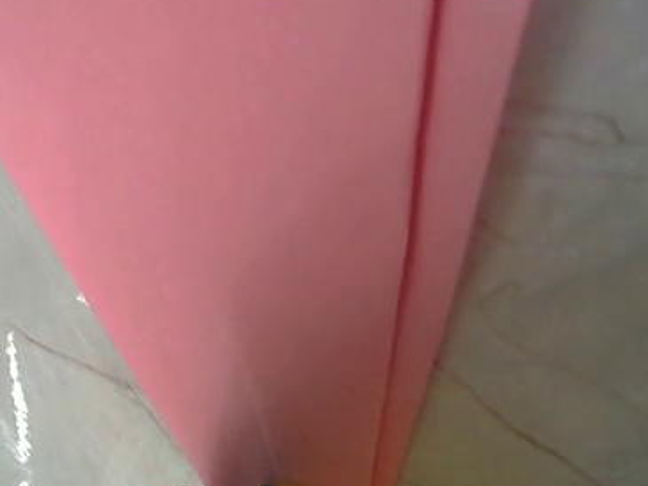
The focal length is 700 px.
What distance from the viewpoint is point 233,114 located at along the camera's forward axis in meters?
0.07

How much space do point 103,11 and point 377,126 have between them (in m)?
0.03

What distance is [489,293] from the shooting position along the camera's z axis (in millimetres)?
66

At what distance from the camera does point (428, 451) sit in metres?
0.08

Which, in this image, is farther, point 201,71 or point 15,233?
point 15,233

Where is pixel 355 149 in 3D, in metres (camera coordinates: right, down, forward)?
(0.003, -0.009, 0.066)

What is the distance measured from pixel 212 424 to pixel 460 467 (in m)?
0.03

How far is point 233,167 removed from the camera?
0.07 m

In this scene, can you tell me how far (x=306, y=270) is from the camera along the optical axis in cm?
7.4

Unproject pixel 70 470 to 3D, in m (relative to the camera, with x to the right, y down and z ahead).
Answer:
(-0.044, 0.040, 0.115)

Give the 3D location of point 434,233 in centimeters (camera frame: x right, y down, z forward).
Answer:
(1.0, -0.1, 6.6)

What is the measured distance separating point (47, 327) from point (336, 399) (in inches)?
1.98

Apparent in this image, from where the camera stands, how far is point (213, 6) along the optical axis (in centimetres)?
6.8

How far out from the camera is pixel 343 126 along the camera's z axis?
66mm

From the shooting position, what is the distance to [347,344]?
0.07 metres

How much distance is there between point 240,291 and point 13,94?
41 millimetres

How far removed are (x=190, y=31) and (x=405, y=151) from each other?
2.5 cm

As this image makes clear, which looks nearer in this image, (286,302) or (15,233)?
(286,302)

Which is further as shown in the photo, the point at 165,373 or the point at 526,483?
the point at 165,373

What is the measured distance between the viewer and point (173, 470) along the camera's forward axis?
0.329 ft
